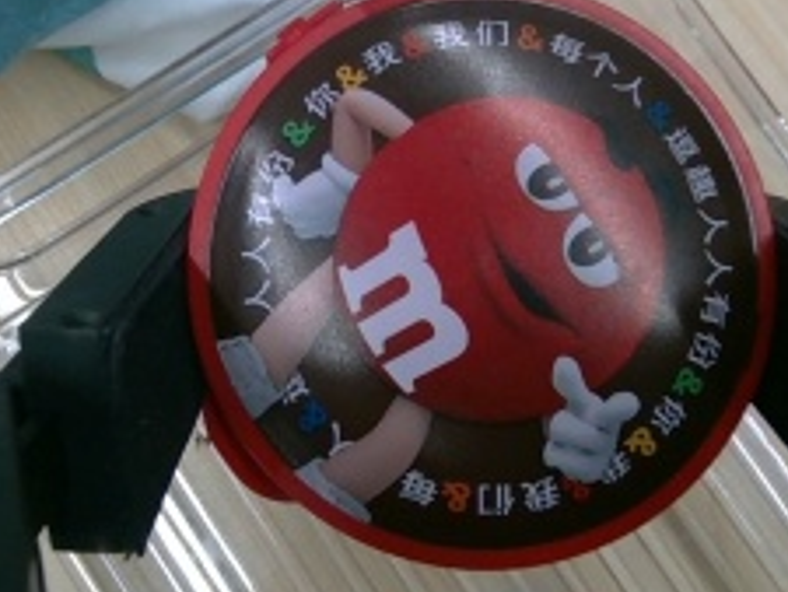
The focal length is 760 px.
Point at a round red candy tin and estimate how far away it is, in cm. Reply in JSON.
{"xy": [478, 257], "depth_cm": 7.7}
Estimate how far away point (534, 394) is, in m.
0.077
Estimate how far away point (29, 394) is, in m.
0.065
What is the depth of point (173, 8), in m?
0.169
